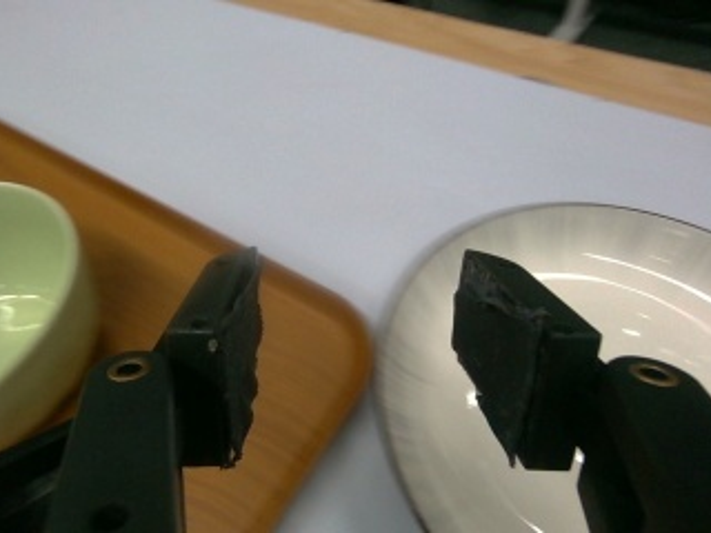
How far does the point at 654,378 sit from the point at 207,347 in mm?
63

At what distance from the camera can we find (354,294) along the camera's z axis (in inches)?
9.49

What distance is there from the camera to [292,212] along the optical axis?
0.28m

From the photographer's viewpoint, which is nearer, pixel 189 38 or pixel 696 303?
pixel 696 303

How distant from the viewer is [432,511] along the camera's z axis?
0.17 meters

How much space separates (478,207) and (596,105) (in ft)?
0.42

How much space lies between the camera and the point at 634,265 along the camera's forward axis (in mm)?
225

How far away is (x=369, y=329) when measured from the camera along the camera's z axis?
0.749ft

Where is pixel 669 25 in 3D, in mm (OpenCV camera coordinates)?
(926, -716, 1516)

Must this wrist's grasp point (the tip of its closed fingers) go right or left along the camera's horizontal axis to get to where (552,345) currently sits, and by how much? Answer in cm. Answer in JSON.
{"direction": "right", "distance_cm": 3.0}

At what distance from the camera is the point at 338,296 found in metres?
0.23

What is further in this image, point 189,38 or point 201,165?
point 189,38

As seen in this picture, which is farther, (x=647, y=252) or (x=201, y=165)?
(x=201, y=165)

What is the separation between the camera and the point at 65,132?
32.7 cm

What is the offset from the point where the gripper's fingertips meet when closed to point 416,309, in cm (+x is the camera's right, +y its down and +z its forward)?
(2.8, 1.3, 10.3)

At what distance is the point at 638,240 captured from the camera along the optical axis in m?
0.23

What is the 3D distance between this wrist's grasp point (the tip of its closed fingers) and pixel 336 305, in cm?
11.4

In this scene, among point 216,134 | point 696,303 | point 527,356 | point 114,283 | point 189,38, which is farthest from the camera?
point 189,38

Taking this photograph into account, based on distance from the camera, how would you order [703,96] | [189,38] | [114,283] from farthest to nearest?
[189,38] > [703,96] > [114,283]

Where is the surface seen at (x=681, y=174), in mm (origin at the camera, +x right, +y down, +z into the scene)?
(183, -52, 291)

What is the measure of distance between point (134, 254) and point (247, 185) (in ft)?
0.26

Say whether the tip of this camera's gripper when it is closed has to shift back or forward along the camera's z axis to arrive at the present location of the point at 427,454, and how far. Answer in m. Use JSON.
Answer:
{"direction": "forward", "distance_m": 0.072}

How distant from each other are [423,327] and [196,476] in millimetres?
112

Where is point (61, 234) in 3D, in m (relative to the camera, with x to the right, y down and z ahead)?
(-0.127, -0.014, 0.196)

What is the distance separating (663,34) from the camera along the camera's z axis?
1488 millimetres

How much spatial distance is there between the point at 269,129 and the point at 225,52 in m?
0.12

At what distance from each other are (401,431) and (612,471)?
127mm
